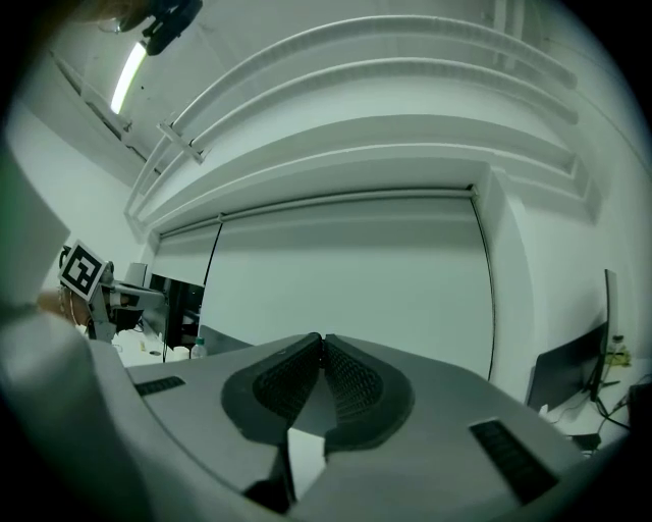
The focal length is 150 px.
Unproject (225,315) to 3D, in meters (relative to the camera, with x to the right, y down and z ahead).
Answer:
(-0.631, 0.349, 0.851)

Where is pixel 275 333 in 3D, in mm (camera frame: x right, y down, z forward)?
(-249, 368, 713)

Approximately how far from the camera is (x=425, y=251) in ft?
2.02

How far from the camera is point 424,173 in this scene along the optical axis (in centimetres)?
61.1

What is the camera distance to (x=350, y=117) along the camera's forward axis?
60.3 cm

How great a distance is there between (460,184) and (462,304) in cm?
59.9

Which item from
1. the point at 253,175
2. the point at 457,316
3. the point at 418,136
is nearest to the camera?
the point at 457,316

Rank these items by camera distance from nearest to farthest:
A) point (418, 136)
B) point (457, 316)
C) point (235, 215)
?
point (457, 316) < point (418, 136) < point (235, 215)

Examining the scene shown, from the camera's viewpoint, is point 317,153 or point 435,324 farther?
point 317,153

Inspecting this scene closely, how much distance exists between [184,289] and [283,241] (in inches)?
45.26

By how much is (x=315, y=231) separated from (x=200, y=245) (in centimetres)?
116.4

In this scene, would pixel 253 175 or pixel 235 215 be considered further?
pixel 235 215

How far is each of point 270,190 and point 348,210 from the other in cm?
49.1

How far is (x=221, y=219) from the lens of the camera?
1134mm

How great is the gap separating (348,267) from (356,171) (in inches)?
18.38

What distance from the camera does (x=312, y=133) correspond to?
68.8 centimetres

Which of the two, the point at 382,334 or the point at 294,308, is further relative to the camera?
the point at 294,308

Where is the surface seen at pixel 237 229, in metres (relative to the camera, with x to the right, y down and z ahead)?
(-0.647, -0.227, 1.046)

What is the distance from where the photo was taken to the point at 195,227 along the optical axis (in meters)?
1.31

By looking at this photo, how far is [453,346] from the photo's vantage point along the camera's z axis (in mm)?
464

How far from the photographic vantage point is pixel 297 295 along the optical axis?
739 mm

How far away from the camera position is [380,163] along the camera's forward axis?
2.031ft

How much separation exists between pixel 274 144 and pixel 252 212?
485 mm
